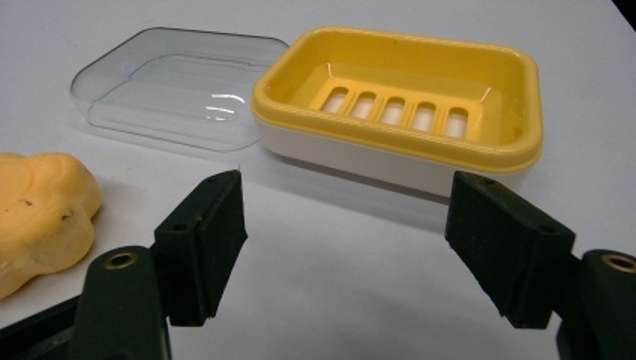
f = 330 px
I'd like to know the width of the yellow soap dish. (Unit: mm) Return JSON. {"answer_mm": 123}
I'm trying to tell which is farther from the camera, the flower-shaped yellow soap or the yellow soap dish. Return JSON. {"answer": "yellow soap dish"}
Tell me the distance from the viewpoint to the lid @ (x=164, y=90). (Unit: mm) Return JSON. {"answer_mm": 230}
